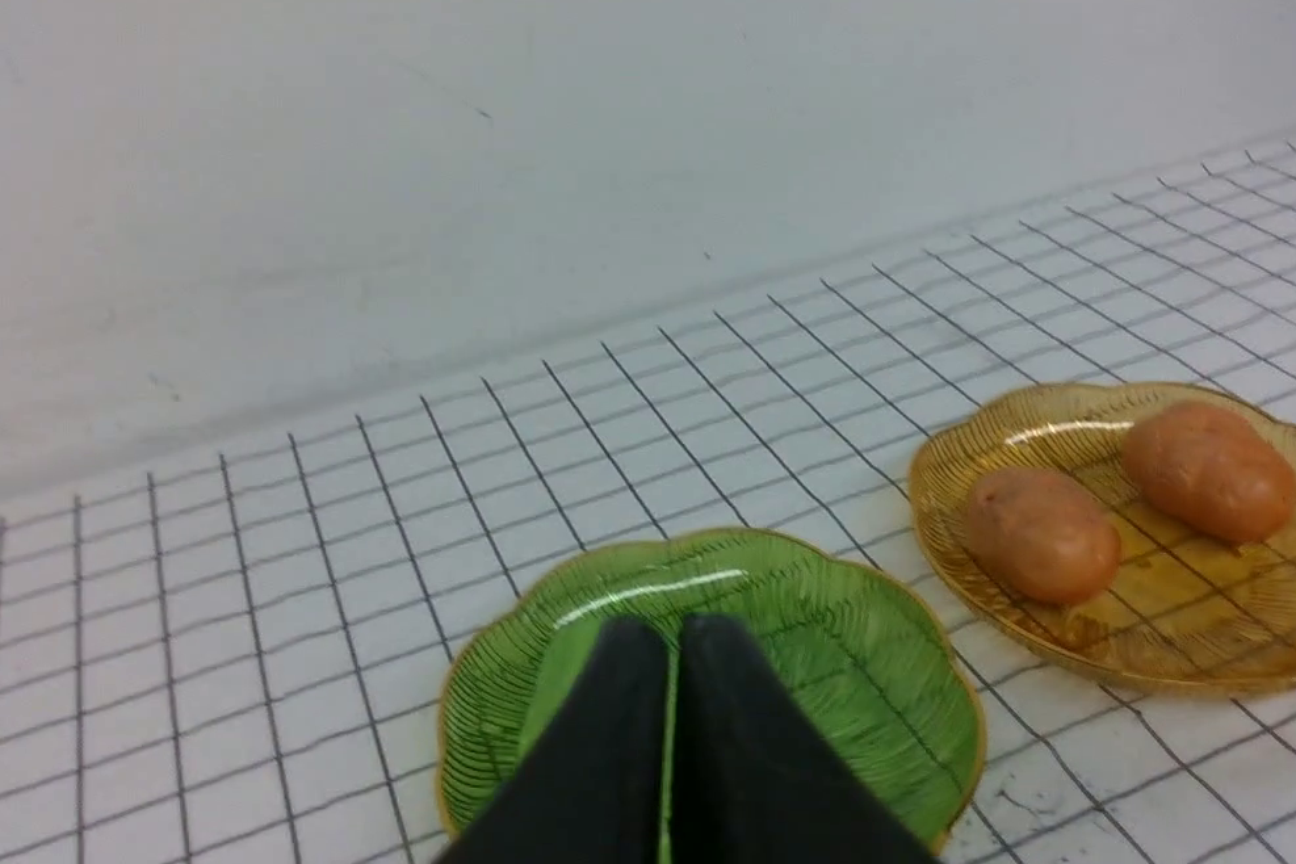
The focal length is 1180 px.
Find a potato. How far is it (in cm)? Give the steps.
Location: (1040, 531)
Edges: (972, 490), (1112, 578)
Size in the image = √((1112 - 972)² + (578 - 490)²) = 165 px
Real size ≈ 8.3 cm
Depth = focal length × real size / size in the image = 1180 × 8.3 / 165 = 59.4 cm
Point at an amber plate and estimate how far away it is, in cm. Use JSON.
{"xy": [1233, 623], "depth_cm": 61.0}
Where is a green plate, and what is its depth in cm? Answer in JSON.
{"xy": [847, 632], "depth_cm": 60.8}
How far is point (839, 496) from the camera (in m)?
0.724
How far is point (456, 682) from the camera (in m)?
0.573
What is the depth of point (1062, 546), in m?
0.589
